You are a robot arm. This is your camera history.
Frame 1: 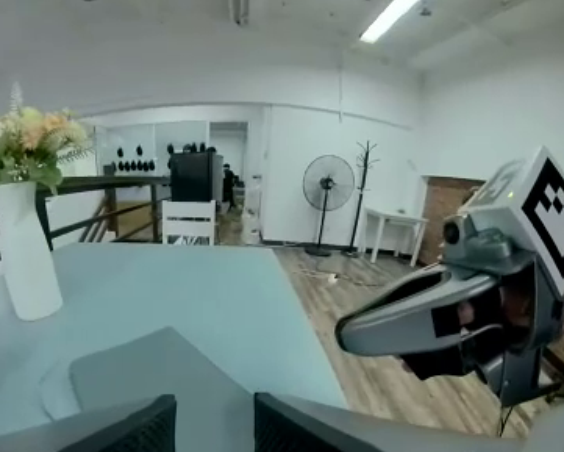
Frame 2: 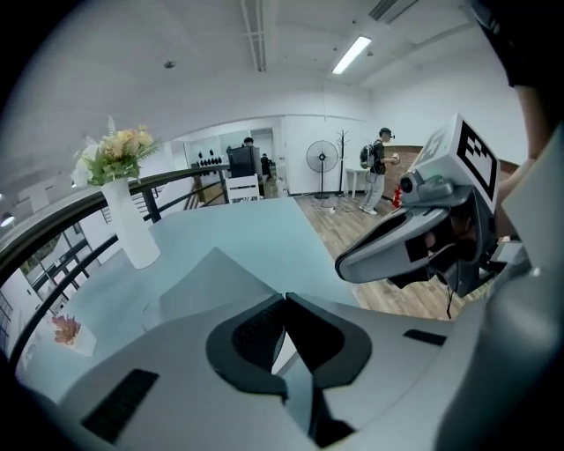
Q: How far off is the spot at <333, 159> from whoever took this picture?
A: Seen from the camera, the spot at <333, 159> lies at a depth of 3.12 m.
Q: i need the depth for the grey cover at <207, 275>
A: Along the camera's viewing axis, the grey cover at <207, 275> is 0.24 m out.
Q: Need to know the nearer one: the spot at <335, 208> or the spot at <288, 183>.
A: Of the spot at <335, 208> and the spot at <288, 183>, the one in front from the camera's view is the spot at <335, 208>.
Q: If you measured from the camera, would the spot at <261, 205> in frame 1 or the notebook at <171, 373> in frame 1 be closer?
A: Comparing how far the spot at <261, 205> in frame 1 and the notebook at <171, 373> in frame 1 are from the camera, the nearer is the notebook at <171, 373> in frame 1.
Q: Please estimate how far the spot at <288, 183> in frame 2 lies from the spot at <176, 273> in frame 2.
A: As the crow flies, the spot at <288, 183> in frame 2 to the spot at <176, 273> in frame 2 is 3.51 m.
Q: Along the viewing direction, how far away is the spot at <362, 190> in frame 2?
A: In camera coordinates, the spot at <362, 190> in frame 2 has a depth of 3.51 m.
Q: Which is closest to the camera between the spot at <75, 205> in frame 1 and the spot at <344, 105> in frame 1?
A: Out of the spot at <75, 205> in frame 1 and the spot at <344, 105> in frame 1, closest to the camera is the spot at <75, 205> in frame 1.
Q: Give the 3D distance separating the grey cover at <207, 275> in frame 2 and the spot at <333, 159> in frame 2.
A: The estimated distance from the spot at <333, 159> in frame 2 to the grey cover at <207, 275> in frame 2 is 3.73 m.
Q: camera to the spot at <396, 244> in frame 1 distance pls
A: Looking through the camera, the spot at <396, 244> in frame 1 is about 4.02 m away.
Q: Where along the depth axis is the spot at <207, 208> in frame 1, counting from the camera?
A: The camera sees the spot at <207, 208> in frame 1 at a depth of 1.52 m.
